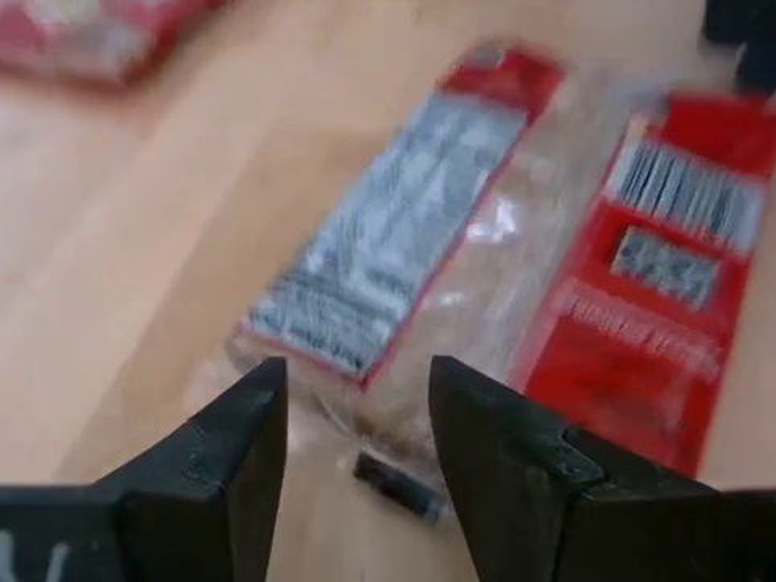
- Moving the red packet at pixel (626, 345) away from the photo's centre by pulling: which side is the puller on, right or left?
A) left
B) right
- B
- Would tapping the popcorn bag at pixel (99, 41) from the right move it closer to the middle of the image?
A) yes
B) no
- B
